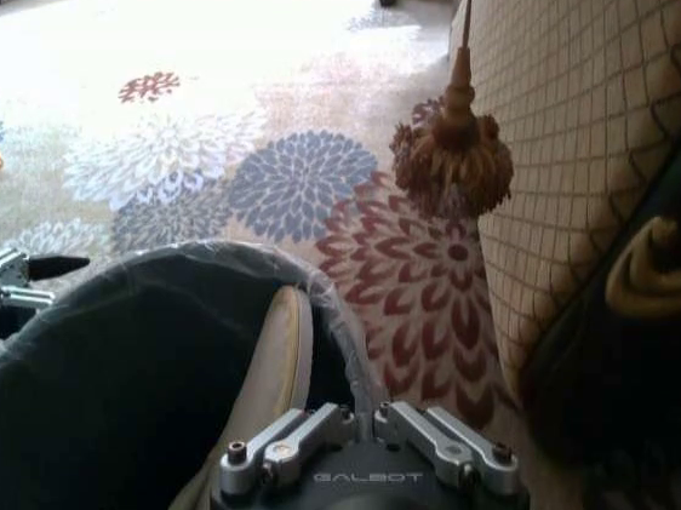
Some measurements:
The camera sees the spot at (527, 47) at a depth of 57cm.
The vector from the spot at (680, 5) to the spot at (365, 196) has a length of 64cm.
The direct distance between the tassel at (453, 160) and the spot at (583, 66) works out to 22cm.
